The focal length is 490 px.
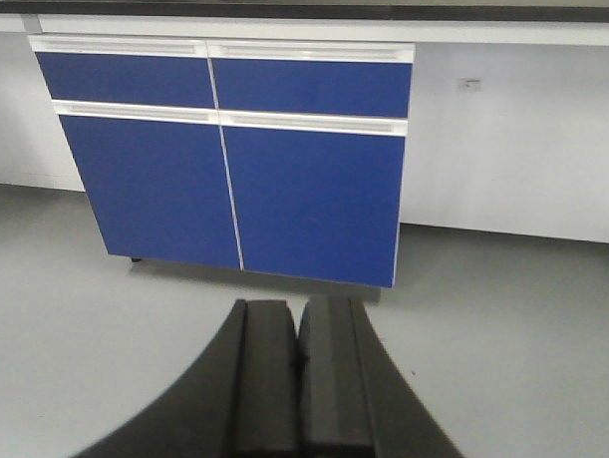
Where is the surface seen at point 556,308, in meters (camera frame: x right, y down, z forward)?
(0.628, 0.198, 1.258)

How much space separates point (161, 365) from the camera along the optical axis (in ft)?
3.813

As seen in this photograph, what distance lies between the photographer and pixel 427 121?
50.89 inches

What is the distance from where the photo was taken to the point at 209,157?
108.6 cm

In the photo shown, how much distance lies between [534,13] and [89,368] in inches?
45.63

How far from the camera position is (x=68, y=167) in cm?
166.5

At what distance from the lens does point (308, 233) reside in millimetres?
1170

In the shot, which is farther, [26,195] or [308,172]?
[26,195]

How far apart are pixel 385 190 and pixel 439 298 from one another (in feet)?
1.344

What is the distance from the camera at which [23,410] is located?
1090 mm

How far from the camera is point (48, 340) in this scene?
1244mm

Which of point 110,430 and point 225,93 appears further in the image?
point 110,430

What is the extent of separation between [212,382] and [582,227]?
60.42 inches

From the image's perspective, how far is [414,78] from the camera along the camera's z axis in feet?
4.034

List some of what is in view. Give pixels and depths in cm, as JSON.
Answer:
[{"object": "blue cabinet doors", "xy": [233, 159], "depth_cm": 107.7}]

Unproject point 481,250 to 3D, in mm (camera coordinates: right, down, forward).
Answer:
(511, 63, 1439)

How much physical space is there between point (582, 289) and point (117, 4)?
1272mm

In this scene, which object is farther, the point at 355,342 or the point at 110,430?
the point at 110,430
